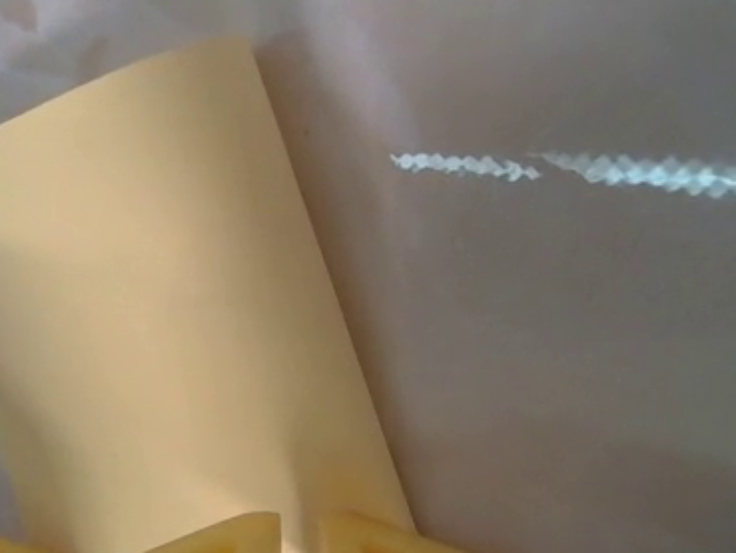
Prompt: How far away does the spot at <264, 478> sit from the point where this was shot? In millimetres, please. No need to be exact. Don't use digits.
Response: ninety-six millimetres

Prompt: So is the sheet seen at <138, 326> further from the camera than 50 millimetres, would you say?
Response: yep

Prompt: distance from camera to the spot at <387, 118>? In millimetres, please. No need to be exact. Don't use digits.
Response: eighty millimetres

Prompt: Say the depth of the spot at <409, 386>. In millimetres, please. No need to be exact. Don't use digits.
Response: eighty-four millimetres

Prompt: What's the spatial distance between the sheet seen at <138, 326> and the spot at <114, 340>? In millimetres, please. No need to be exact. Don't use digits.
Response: six millimetres

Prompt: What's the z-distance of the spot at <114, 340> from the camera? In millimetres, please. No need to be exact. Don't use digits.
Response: one hundred four millimetres

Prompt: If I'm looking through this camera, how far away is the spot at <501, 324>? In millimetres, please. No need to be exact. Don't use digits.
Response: seventy-six millimetres

